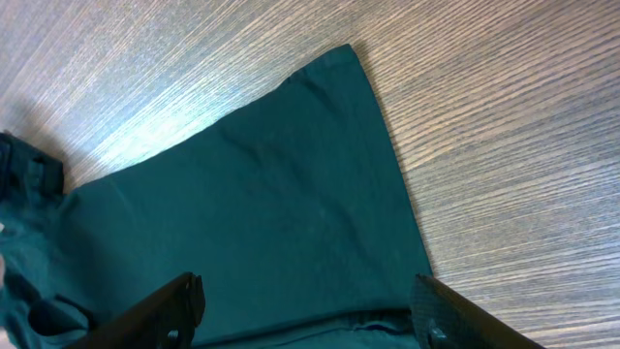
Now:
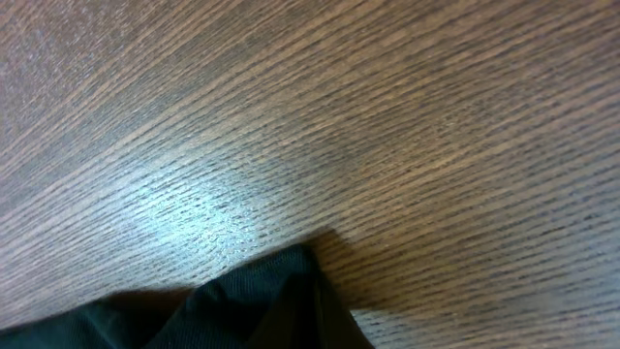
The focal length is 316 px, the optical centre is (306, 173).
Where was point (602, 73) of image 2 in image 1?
out of view
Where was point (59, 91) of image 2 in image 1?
[209, 8]
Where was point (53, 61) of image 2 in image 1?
out of view
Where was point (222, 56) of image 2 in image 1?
out of view
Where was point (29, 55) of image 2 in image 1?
out of view
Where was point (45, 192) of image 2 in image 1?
[198, 64]
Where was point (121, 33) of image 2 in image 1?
out of view
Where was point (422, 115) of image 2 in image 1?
out of view
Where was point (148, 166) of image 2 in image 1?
[257, 40]
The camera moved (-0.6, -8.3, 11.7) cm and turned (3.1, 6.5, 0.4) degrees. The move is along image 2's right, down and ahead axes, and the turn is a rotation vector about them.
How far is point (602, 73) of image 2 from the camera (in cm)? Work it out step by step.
Same point in image 1: out of view, so can't triangulate
Depth ≈ 7.1 cm
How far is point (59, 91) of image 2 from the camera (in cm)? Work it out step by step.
Same point in image 1: (209, 8)
Lens distortion: small
Without the rotation = (209, 8) rotated by (-3.1, -6.5, -0.4) degrees = (170, 24)
Disparity in x = 170 − 59 = 111 px
Pixels from centre = 170 − 306 = -136 px
Depth = (focal length × move right − pixels from centre × move ahead) / disparity = (316 × (-0.6) − (-136) × 11.7) / 111 = (-189.6 − (-1591.2)) / 111 = 1401.6 / 111 = 12.6 cm
